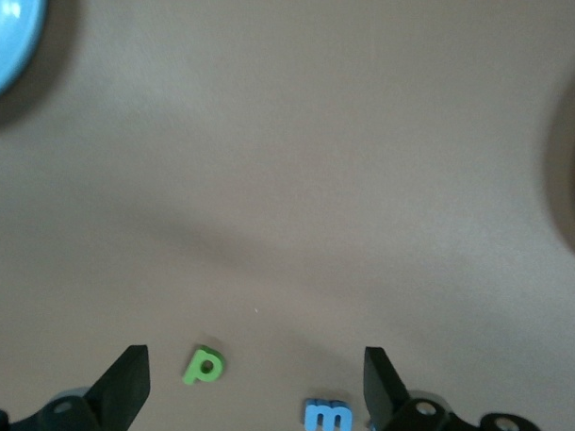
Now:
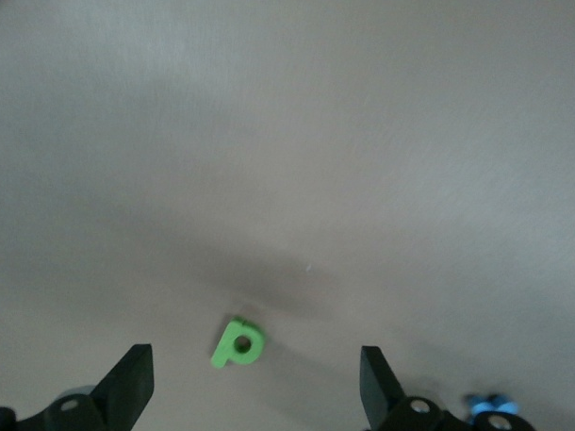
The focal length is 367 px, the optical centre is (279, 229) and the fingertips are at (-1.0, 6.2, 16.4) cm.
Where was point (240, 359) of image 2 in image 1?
[204, 378]
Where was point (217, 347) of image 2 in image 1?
[187, 368]
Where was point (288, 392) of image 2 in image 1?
[241, 404]
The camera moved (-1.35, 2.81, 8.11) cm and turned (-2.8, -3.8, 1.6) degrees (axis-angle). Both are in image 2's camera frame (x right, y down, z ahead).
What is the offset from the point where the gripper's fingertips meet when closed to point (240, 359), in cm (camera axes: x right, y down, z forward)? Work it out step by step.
Match in image 1: (204, 378)
Lens distortion: small
Without the rotation = (204, 378) rotated by (2.8, 3.8, -1.6) degrees = (234, 358)
Parallax in x = 234 - 240 = -6 px, too small to triangulate
Estimated depth ≈ 21.2 cm
Right of the camera = (x - centre x) × depth / focal length = (240 - 279) × 21.2 / 367 = -2.3 cm
Down from the camera = (y - centre y) × depth / focal length = (359 - 229) × 21.2 / 367 = 7.5 cm
Offset = (right, down, depth) - fingertips = (-2.3, 7.5, 21.2) - (-1.0, 6.2, 16.4) = (-1.3, 1.3, 4.8) cm
Between the fingers? no
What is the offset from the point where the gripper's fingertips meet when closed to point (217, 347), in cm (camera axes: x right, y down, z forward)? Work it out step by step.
Match in image 1: (187, 368)
Lens distortion: small
Without the rotation = (187, 368) rotated by (2.8, 3.8, -1.6) degrees = (217, 348)
Parallax in y = 348 - 347 = 1 px, too small to triangulate
Estimated depth ≈ 21.1 cm
Right of the camera = (x - centre x) × depth / focal length = (217 - 279) × 21.1 / 367 = -3.6 cm
Down from the camera = (y - centre y) × depth / focal length = (347 - 229) × 21.1 / 367 = 6.8 cm
Offset = (right, down, depth) - fingertips = (-3.6, 6.8, 21.1) - (-1.0, 6.2, 16.4) = (-2.6, 0.6, 4.7) cm
Between the fingers? no
